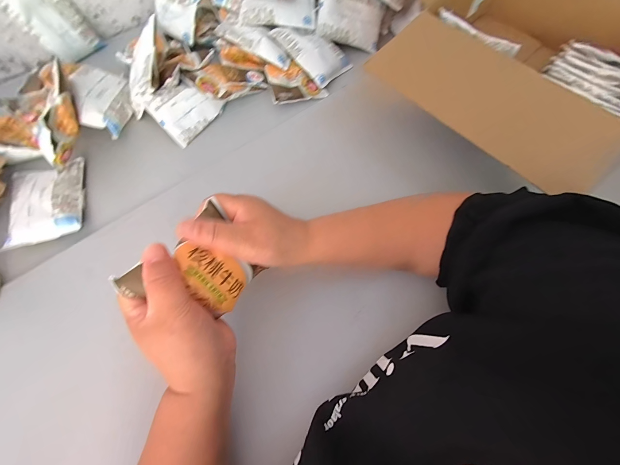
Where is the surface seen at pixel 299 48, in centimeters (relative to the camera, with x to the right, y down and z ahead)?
(-1.9, -31.8, 46.6)

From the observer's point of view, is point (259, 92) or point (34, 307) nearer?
point (34, 307)

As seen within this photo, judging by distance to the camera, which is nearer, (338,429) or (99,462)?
(338,429)

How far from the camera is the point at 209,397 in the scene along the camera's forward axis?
0.729 ft

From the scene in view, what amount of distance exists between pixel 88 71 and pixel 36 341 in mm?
409

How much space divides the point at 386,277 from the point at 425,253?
2.52 inches

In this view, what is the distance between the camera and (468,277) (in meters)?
0.259

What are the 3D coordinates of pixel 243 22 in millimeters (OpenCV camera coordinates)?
(-115, -364, 469)

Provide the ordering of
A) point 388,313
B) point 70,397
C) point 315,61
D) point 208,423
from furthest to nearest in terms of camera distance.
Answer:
point 315,61, point 70,397, point 388,313, point 208,423

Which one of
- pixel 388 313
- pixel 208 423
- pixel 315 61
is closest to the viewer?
pixel 208 423

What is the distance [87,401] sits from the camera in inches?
14.93

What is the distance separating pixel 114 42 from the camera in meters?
0.556

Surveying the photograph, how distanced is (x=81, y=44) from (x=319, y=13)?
17.47 inches

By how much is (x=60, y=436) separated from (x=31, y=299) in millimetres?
182

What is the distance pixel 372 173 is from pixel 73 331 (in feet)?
1.668

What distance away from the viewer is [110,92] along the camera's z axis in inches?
16.95

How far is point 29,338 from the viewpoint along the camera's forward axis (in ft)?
1.189

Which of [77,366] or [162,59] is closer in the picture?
[77,366]

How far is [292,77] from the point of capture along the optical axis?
464mm

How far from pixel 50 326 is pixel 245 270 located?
0.338 metres

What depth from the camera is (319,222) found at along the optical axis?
11.48 inches

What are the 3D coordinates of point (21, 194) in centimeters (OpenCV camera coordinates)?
(-40.8, -5.4, 38.2)

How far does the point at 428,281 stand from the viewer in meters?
0.320
